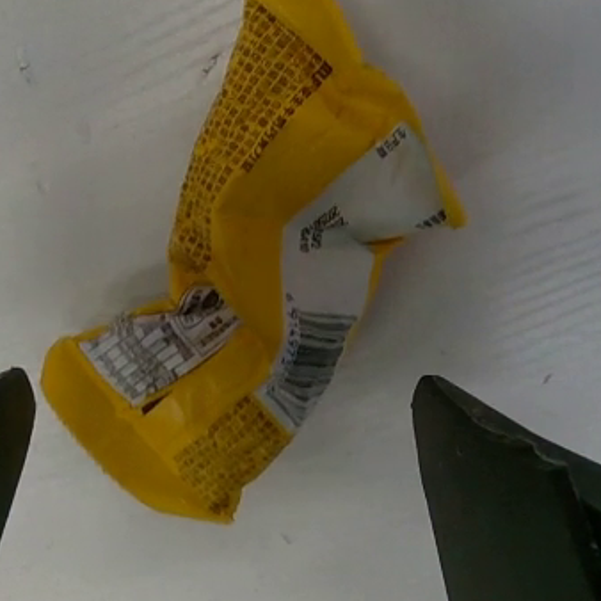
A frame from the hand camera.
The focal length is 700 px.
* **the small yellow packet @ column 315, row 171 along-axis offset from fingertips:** 3 centimeters
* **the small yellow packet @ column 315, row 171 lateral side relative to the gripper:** Right
